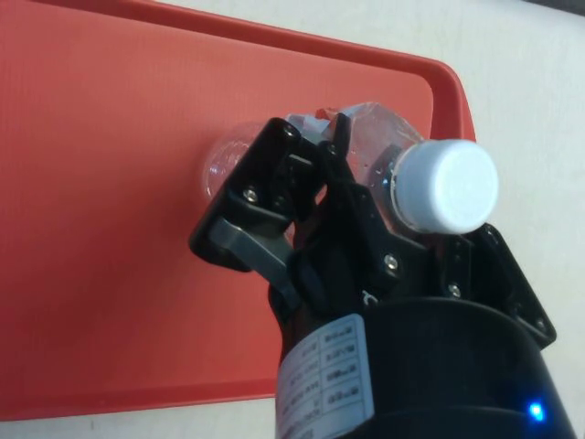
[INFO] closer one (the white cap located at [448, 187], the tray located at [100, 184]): the white cap
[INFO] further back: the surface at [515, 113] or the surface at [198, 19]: the surface at [515, 113]
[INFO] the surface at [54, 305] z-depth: 13.7 inches
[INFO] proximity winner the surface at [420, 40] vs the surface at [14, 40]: the surface at [14, 40]
